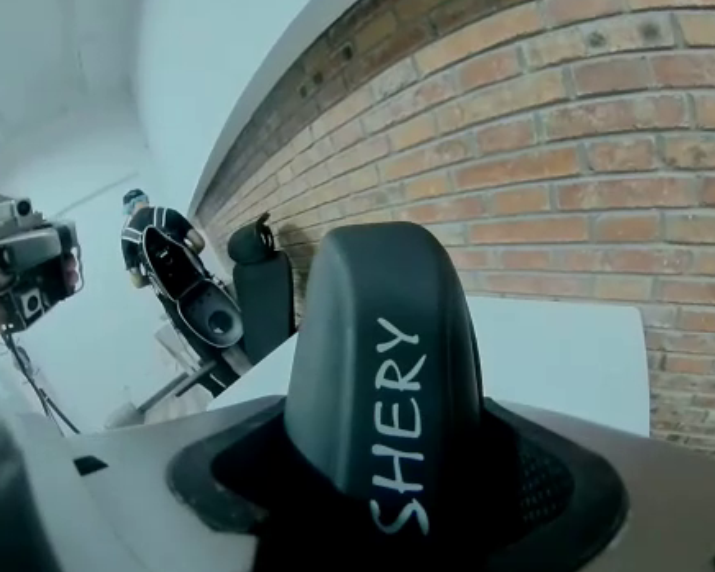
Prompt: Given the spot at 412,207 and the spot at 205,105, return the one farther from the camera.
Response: spot at 205,105

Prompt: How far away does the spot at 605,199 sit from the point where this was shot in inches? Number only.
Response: 10.6

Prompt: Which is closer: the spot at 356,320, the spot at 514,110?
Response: spot at 356,320

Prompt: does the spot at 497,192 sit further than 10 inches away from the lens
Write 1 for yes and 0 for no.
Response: 1

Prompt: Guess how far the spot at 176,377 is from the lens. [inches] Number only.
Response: 66.6

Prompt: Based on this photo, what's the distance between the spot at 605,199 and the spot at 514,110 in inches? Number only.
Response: 8.3

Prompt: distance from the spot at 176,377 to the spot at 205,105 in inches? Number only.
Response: 73.8

